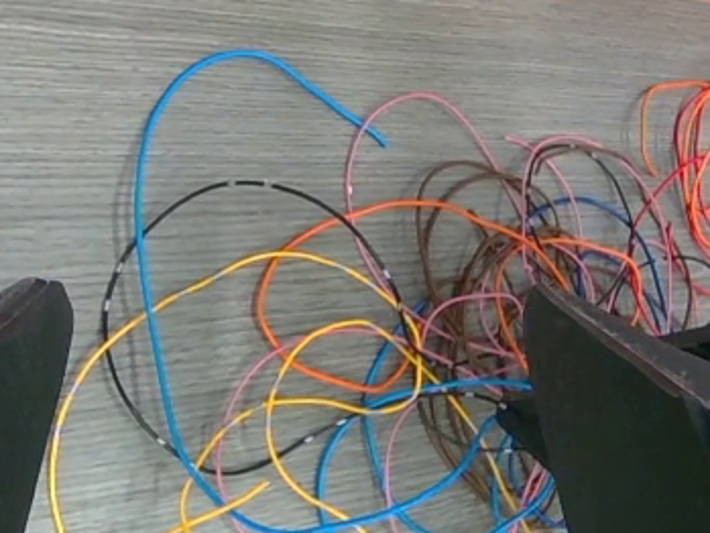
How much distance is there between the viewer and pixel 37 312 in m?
0.131

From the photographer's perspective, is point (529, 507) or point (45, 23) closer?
point (45, 23)

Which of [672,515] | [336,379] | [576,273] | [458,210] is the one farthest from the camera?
[576,273]

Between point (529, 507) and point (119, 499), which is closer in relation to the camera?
point (119, 499)

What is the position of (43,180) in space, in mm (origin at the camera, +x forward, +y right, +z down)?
(243, -97, -27)

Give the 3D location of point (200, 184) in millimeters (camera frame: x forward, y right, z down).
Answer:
(270, -53, -28)

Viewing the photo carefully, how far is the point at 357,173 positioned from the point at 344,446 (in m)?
0.100

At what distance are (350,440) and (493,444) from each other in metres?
0.065

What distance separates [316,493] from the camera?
11.24 inches

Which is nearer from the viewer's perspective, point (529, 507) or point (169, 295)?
point (169, 295)

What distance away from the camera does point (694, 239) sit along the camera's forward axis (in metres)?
0.399

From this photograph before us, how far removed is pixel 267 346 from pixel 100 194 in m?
0.077

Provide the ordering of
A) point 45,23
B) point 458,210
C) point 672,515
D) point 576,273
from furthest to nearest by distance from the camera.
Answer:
point 576,273, point 458,210, point 45,23, point 672,515

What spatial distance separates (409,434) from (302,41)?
153 millimetres

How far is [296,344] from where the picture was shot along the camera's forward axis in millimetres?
285

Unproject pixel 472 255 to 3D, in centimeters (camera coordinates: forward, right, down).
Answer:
(32.6, 4.7, -0.5)

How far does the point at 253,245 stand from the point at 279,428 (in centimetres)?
6.4

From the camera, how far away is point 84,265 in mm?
249

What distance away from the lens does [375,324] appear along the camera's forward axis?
0.302 m

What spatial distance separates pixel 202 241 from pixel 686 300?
0.245m

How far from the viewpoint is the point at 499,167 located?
1.109 ft

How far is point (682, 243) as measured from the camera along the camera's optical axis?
1.293ft

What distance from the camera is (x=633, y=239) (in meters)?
0.363
